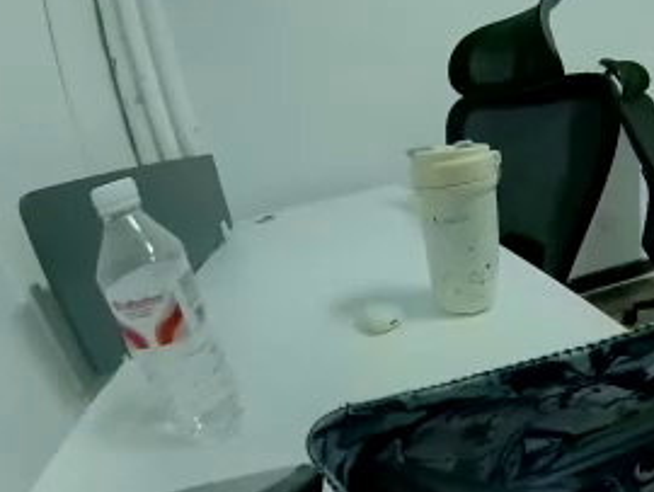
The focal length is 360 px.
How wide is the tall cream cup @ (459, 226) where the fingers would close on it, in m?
The tall cream cup @ (459, 226): about 0.080 m.
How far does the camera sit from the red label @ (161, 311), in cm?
I'd say 24.2 cm.
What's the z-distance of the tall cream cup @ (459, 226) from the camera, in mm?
Looks like 352 mm.
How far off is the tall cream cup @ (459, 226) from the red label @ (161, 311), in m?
0.280 m
